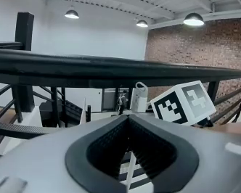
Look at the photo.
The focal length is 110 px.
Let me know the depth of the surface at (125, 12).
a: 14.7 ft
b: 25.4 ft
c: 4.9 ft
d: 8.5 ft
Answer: a
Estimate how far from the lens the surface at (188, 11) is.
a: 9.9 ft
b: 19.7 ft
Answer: a
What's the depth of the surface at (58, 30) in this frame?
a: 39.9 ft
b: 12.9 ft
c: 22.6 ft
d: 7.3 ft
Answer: b
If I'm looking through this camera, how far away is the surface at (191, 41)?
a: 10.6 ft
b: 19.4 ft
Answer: a
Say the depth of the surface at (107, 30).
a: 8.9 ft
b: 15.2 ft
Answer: b
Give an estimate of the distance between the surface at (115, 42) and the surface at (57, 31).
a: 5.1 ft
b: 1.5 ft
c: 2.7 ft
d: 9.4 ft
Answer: d
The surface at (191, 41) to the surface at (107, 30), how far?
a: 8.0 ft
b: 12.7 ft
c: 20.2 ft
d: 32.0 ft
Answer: b
